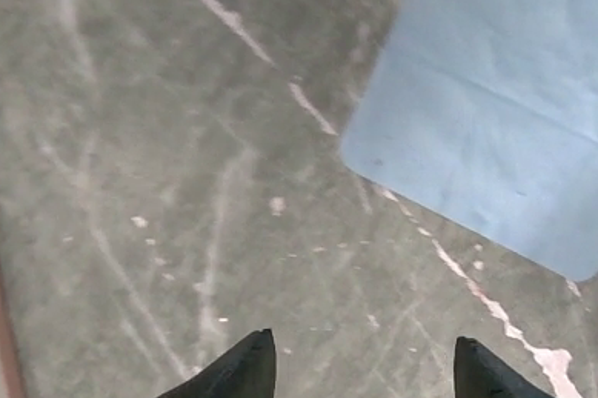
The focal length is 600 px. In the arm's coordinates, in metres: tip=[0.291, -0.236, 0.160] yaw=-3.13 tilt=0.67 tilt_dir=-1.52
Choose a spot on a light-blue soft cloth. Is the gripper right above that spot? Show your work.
Light-blue soft cloth: pixel (526, 108)
Spot straight below the gripper: (387, 252)
Offset right in the image ≈ 0.065 m
Offset up in the image ≈ 0.068 m
Image right, in the arm's axes = (cos(yaw), sin(yaw)) = (cos(-3.13), sin(-3.13)) = (-1.000, -0.012)
Image up, in the arm's axes = (-sin(yaw), cos(yaw)) = (0.012, -1.000)
Move = offset right × image right + offset up × image up = 0.065 × (-1.000, -0.012) + 0.068 × (0.012, -1.000) = (-0.064, -0.069) m
Target = tip + move = (0.291, -0.236) + (-0.064, -0.069) = (0.227, -0.305) m
Length of the move = √((-0.064)² + (-0.069)²) = 0.094 m
Lined up (within 0.02 m)? 0.094 ≥ 0.02, so no
